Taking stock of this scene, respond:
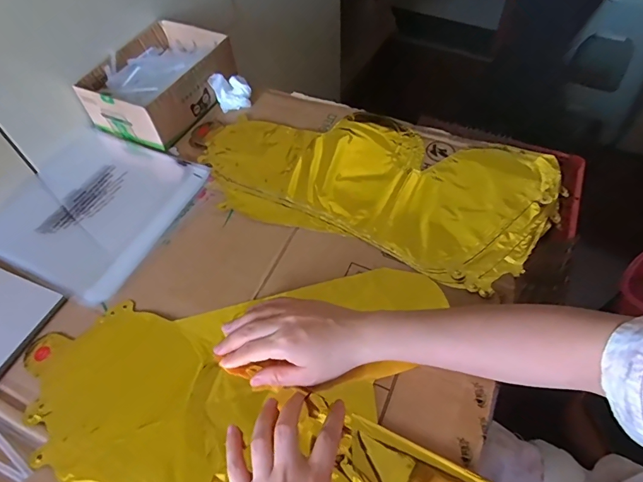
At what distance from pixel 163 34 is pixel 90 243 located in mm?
363

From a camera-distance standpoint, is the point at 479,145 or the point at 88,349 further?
the point at 479,145

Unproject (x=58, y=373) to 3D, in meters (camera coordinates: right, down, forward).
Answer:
(-0.248, 0.125, 0.403)

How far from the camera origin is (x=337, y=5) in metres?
1.217

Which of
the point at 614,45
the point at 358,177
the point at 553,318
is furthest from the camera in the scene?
the point at 614,45

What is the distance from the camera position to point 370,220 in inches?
19.33

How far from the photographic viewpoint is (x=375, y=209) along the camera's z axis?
0.504 metres

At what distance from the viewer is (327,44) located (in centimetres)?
128.1

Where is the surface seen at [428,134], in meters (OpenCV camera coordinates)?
(0.148, -0.148, 0.584)

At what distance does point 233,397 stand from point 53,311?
0.214 meters

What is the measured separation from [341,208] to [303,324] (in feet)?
0.576

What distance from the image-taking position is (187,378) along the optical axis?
0.397 m

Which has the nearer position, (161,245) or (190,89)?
(161,245)

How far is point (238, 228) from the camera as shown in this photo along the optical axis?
1.638 ft

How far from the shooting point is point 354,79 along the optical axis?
2021 mm

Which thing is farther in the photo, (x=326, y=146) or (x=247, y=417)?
(x=326, y=146)

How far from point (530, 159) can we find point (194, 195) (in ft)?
1.432

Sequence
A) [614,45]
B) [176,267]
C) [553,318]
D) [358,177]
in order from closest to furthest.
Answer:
[553,318] → [176,267] → [358,177] → [614,45]

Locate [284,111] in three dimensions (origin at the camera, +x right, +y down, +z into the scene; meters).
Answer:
(-0.054, -0.191, 0.625)

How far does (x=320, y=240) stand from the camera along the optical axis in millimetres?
480

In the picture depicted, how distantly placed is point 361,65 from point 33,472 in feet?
6.355

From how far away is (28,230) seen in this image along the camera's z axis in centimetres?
49.6

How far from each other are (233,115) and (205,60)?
0.264 ft
